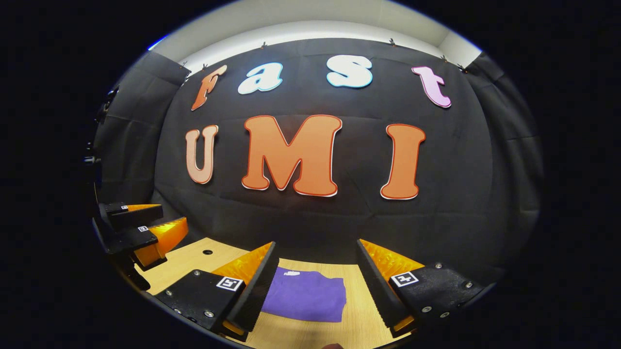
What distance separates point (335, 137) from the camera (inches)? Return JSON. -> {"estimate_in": 18.7}
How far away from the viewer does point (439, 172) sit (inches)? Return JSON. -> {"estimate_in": 17.3}
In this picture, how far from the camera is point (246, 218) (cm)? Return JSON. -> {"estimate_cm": 59.9}
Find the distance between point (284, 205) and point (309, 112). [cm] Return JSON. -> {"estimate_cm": 37.6}
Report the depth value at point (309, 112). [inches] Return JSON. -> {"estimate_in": 18.7}
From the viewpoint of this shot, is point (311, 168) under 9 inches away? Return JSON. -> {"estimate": false}
